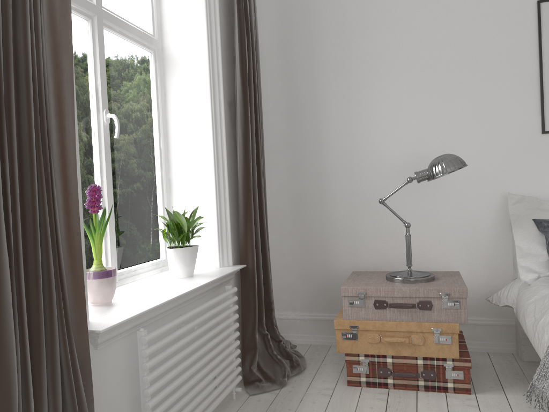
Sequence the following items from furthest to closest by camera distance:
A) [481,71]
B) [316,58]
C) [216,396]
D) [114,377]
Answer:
[316,58] > [481,71] > [216,396] > [114,377]

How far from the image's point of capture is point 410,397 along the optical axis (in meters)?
2.44

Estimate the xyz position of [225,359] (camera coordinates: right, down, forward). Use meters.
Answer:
(-0.24, 0.77, 2.40)

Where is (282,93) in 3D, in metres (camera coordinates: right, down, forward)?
(0.06, -0.81, 3.39)

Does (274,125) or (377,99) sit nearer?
(377,99)

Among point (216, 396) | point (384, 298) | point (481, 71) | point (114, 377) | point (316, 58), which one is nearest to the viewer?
point (114, 377)

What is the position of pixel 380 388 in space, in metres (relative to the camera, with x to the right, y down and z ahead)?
(0.57, 0.99, 2.57)

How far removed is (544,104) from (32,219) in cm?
290

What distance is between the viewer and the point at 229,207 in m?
2.77

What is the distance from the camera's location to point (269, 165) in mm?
3440

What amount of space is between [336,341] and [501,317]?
1.18m

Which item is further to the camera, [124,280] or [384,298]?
[384,298]

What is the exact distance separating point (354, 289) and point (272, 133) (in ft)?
4.49

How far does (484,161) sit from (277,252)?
151 centimetres

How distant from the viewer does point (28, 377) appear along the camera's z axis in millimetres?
1225

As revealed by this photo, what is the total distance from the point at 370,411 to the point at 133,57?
2164mm

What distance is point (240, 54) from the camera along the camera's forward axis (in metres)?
2.79

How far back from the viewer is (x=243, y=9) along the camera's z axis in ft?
9.12

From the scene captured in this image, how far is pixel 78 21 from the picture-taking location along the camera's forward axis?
2.11m

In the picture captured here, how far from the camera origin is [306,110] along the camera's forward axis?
3348mm

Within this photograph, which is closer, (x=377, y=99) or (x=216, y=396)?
(x=216, y=396)

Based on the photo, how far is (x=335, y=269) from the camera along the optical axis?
3.33 m

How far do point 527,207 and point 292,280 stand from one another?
1.59 metres
